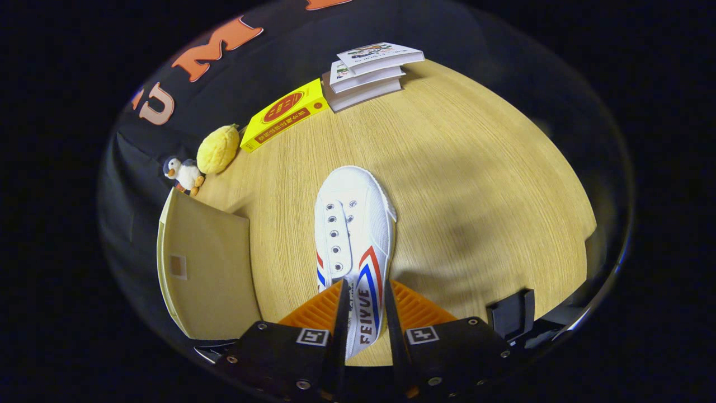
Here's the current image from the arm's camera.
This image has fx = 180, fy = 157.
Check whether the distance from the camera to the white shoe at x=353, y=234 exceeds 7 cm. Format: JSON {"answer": true}
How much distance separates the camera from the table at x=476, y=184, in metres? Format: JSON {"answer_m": 0.191}
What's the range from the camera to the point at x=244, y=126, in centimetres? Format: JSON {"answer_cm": 55.0}
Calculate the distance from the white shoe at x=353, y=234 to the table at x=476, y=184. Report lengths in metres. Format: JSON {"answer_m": 0.159}
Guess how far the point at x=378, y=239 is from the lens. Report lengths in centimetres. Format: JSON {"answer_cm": 17.0}
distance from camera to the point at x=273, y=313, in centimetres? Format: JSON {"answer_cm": 21.7}
